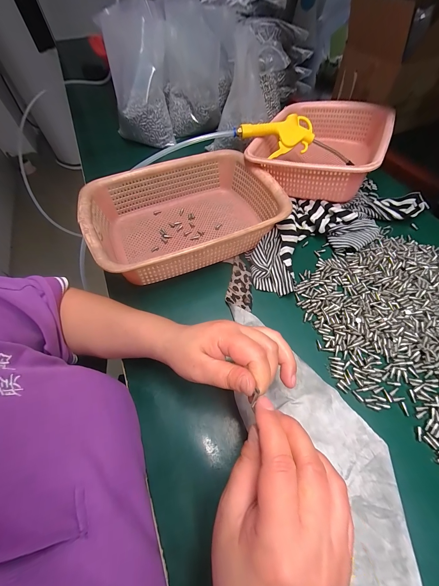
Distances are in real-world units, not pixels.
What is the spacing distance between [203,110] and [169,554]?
2.443ft

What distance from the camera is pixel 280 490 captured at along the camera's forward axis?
0.14 metres

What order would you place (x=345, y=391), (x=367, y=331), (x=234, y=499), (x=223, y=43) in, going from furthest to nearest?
(x=223, y=43) > (x=367, y=331) > (x=345, y=391) > (x=234, y=499)

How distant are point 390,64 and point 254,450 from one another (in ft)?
2.30

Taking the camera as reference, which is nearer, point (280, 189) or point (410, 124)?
point (280, 189)

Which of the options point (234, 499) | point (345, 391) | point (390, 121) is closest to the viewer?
point (234, 499)

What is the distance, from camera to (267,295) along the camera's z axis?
35.7 cm

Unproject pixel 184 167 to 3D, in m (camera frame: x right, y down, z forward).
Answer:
(-0.064, -0.226, 0.432)

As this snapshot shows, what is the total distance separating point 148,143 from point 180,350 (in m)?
0.59

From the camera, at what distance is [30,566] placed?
14.3 centimetres

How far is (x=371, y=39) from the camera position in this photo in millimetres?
472

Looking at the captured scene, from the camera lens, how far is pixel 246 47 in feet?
1.28

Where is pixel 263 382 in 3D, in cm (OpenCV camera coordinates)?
(3.5, 7.0, 18.8)

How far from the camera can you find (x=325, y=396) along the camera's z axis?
0.904 feet

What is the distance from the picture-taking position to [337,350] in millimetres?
304

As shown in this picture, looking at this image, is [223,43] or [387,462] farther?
[223,43]

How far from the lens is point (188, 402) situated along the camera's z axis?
0.28 m

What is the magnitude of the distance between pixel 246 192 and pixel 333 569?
0.47 m

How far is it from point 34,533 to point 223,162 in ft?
1.67

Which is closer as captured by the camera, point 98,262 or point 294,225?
point 98,262

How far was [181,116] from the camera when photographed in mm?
591

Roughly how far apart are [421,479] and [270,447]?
209mm

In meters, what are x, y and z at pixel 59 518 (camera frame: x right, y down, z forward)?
(-0.110, 0.155, 0.165)
